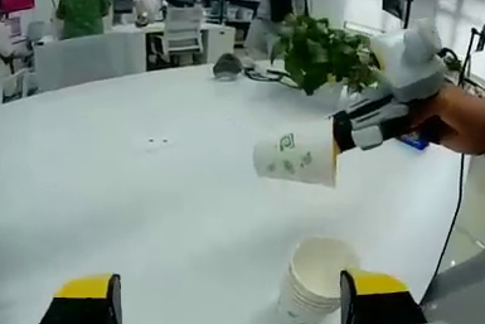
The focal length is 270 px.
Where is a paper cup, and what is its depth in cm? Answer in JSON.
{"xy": [301, 154], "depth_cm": 26.0}
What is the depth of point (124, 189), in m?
0.460
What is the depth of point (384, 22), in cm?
436.1
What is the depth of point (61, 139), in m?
0.587
